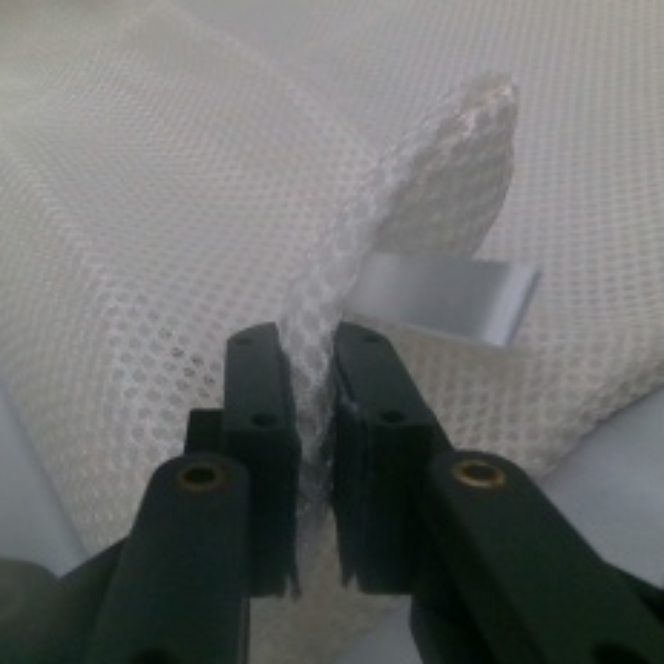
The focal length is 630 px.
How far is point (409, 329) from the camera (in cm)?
14.9
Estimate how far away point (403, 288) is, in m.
0.136
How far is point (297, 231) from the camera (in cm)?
19.4
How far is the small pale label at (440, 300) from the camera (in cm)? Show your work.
True span ~ 1.7 cm
Opposite edges: (435, 331), (448, 257)
Span in pixels = sqrt((448 - 435)**2 + (331 - 257)**2) = 75 px
Distance from the camera = focal length * true span / span in pixels = 630 * 1.7 / 75 = 14.3 cm
